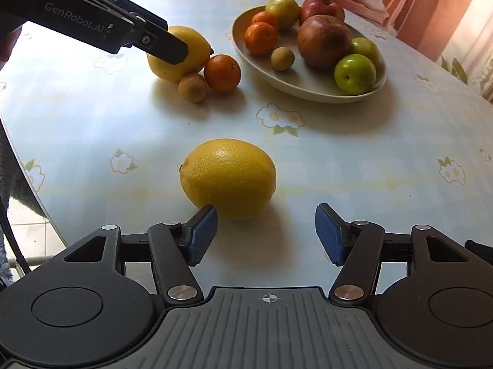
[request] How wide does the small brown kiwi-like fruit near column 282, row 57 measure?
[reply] 25 mm
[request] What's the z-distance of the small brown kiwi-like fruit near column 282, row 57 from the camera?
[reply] 289 mm
